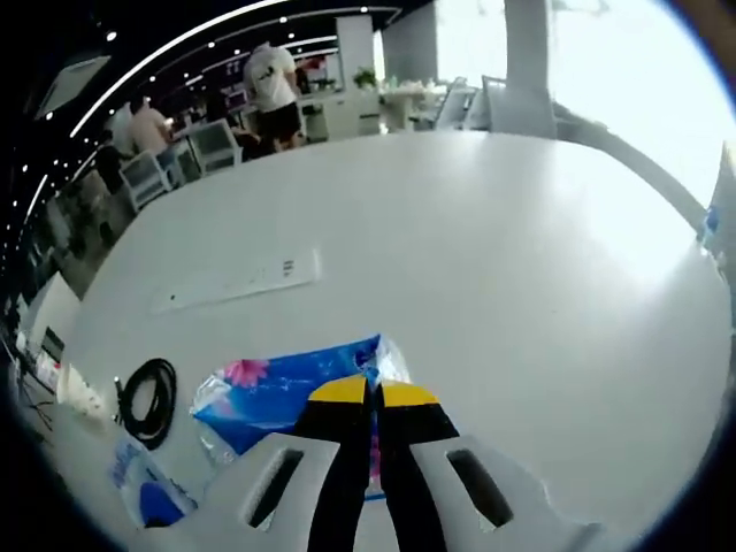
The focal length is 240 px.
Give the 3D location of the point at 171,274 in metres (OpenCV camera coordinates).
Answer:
(-0.340, 0.005, 0.310)

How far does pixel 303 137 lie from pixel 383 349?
2702mm

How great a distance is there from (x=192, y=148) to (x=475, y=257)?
3.699m

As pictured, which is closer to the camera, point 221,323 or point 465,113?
point 221,323

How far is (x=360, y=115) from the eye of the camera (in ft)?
8.138

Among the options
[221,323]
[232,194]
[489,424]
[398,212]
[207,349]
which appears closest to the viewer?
[489,424]

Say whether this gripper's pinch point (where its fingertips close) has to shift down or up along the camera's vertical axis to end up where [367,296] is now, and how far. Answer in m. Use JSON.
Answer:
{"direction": "up", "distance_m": 0.030}

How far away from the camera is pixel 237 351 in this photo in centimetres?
21.2

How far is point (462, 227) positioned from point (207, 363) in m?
0.362

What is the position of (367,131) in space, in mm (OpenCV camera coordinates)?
(-74, -1841, 2840)

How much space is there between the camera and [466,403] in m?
0.165

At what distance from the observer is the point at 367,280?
0.879ft

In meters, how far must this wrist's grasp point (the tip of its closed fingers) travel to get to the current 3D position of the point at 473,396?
0.093

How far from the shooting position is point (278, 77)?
5.179 ft

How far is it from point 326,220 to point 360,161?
0.250m

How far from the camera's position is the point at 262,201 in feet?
1.430

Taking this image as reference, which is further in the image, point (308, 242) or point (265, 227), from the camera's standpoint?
point (265, 227)

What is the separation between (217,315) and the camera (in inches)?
9.68

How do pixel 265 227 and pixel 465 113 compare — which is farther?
pixel 465 113

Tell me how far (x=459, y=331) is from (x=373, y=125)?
3.500m

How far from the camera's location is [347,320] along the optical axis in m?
0.233

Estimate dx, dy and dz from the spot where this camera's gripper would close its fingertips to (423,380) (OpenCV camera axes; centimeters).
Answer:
(3.0, 3.4, 5.7)

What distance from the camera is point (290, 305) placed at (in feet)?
0.826

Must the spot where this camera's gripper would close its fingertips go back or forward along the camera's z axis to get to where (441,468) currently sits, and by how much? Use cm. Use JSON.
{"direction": "back", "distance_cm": 8.3}

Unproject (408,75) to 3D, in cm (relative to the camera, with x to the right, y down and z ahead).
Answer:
(69.3, -381.4, 357.7)

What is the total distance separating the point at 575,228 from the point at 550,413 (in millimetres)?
327

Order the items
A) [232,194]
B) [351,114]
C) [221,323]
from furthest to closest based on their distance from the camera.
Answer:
[351,114]
[232,194]
[221,323]
